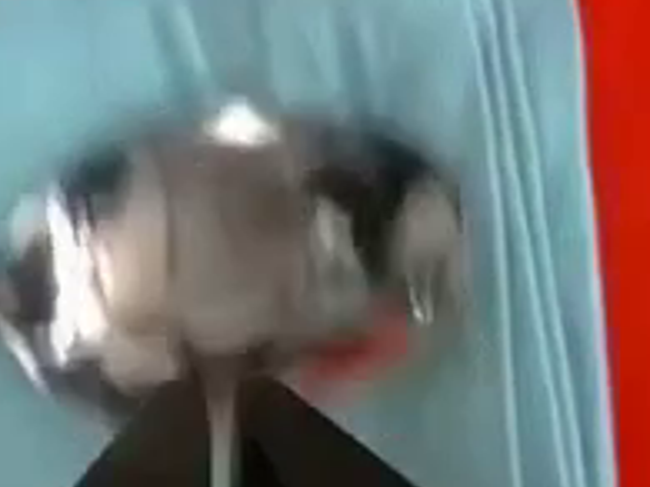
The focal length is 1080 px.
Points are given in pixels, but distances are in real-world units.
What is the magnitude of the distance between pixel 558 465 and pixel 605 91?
0.047m

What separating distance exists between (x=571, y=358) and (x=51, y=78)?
0.074 m

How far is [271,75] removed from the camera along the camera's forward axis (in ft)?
0.451

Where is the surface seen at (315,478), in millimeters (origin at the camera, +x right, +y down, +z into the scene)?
(-1, 17, 81)

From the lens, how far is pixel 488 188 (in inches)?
5.22

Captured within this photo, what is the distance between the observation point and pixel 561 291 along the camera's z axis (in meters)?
0.132

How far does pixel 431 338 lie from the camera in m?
0.130

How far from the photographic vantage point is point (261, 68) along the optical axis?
138 mm

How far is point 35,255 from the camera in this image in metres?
0.132

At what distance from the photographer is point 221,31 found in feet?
0.459

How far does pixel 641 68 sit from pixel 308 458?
80 mm

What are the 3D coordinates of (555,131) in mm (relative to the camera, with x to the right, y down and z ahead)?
(26, -13, 136)

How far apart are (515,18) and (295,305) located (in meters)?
0.045

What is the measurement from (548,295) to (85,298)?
0.054 metres

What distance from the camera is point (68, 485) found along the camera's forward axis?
0.440 ft

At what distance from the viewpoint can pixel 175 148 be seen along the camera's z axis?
134 mm

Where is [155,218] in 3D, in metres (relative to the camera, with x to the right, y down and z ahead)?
(-0.021, -0.003, 0.131)

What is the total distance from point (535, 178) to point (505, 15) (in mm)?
21
